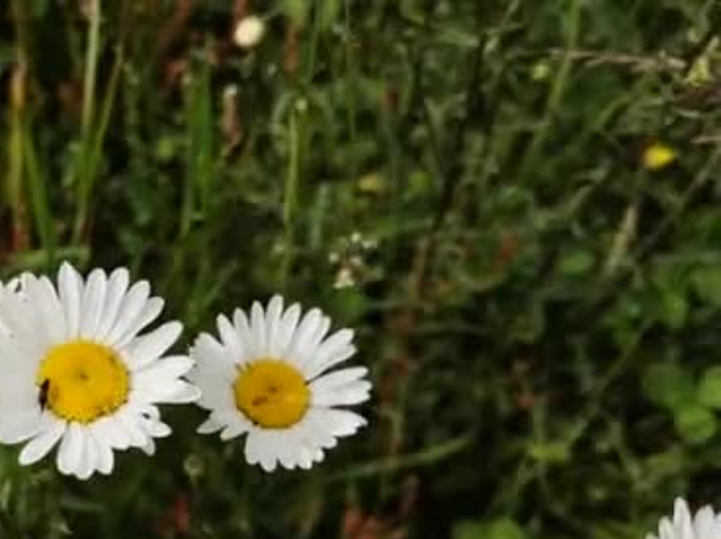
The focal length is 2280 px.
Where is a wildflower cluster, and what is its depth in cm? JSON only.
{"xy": [108, 364], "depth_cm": 41.9}
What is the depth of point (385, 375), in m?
0.528
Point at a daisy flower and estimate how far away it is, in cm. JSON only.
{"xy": [79, 370], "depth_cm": 42.0}
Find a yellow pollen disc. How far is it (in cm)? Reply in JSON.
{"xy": [83, 381], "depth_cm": 42.0}
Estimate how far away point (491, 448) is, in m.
0.533
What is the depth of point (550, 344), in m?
0.534
